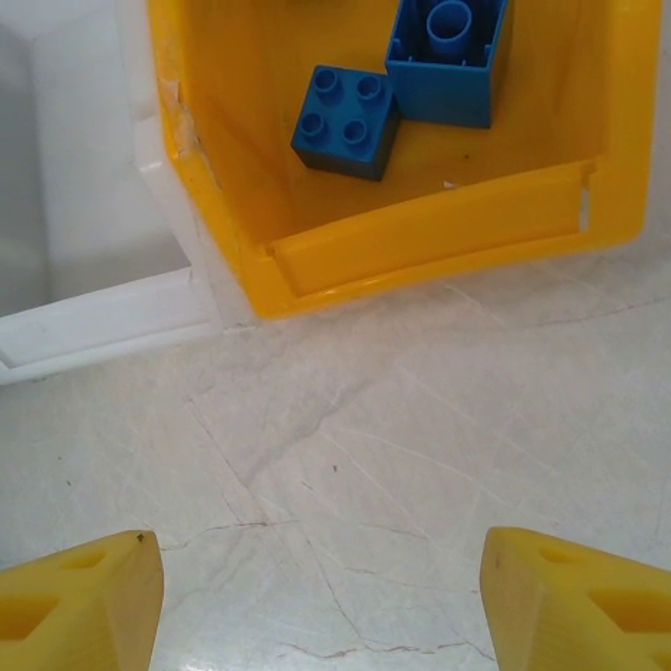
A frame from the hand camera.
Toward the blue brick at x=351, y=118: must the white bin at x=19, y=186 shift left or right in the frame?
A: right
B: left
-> A
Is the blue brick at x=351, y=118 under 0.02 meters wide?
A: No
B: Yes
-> A
